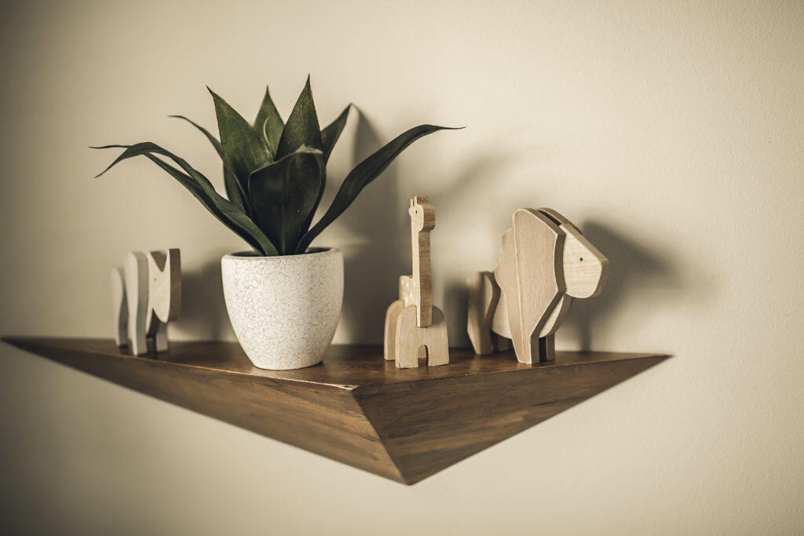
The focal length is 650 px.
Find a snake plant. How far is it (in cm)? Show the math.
Position in the image: (273, 173)
Edge pixels: (97, 175), (444, 127)
Size in pixels = sqrt((444 - 97)**2 + (175 - 127)**2) = 350 px
True size ~ 32.1 cm
Depth = focal length * true size / size in pixels = 650 * 32.1 / 350 = 59.6 cm
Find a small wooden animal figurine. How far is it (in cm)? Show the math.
Position in the image: (417, 301)
Edge pixels: (414, 367), (422, 195)
Size in pixels = sqrt((422 - 414)**2 + (367 - 195)**2) = 172 px
True size ~ 15.0 cm
Depth = focal length * true size / size in pixels = 650 * 15.0 / 172 = 56.7 cm
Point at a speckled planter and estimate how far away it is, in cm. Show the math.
Position in the image: (285, 304)
Edge pixels: (243, 348), (336, 249)
Size in pixels = sqrt((336 - 243)**2 + (348 - 249)**2) = 136 px
True size ~ 12.2 cm
Depth = focal length * true size / size in pixels = 650 * 12.2 / 136 = 58.3 cm
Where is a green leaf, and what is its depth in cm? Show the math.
Position in the image: (202, 195)
Edge pixels: (93, 147), (275, 249)
Size in pixels = sqrt((275 - 93)**2 + (249 - 147)**2) = 209 px
True size ~ 18.9 cm
Depth = focal length * true size / size in pixels = 650 * 18.9 / 209 = 58.8 cm
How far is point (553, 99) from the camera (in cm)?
60.3
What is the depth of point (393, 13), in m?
0.66
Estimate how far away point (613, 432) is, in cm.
60.9
